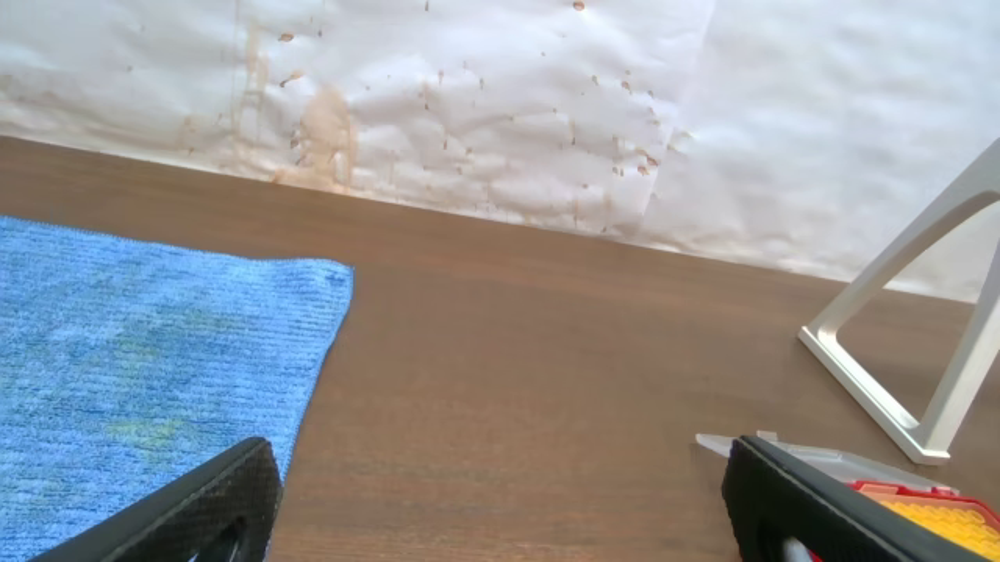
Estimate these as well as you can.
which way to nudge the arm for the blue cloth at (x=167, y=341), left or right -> left
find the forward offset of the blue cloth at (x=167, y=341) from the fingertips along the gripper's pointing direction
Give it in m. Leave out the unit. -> 0.199
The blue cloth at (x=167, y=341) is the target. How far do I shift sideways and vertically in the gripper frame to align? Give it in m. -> 0.229 to the left, 0.111 down
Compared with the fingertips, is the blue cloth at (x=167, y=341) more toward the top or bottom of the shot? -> top
